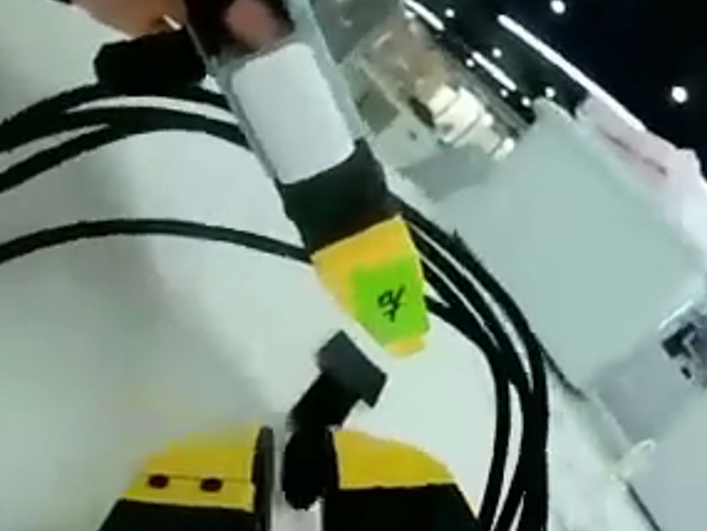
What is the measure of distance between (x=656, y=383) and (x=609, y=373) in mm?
274

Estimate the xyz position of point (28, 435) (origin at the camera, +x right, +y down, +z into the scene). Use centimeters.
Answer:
(-6.9, 4.1, 9.5)

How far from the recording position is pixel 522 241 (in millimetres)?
792

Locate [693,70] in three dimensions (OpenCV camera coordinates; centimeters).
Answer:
(280.9, -142.4, 339.0)

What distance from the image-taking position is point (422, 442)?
24.7 cm

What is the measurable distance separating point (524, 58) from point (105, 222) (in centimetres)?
565.0

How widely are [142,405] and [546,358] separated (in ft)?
2.35

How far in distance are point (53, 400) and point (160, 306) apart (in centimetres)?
6.2

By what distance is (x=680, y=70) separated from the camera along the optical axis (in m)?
3.56

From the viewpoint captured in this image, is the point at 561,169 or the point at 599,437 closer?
the point at 599,437

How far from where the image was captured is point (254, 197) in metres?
0.30

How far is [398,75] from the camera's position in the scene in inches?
168.10

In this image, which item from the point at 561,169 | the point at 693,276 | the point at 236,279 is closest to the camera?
the point at 236,279

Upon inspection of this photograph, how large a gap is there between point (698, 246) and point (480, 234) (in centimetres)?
35.9

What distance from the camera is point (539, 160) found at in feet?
2.61

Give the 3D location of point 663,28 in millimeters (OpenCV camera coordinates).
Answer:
(2544, -1753, 3348)

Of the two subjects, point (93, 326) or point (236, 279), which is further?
point (236, 279)

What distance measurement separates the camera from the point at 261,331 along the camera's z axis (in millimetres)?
206

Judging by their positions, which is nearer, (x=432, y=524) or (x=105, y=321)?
(x=432, y=524)

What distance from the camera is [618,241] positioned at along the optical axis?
68.7 cm

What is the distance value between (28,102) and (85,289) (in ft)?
0.29

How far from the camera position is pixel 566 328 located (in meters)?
0.72

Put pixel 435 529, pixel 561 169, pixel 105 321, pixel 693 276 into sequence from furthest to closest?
pixel 561 169
pixel 693 276
pixel 105 321
pixel 435 529
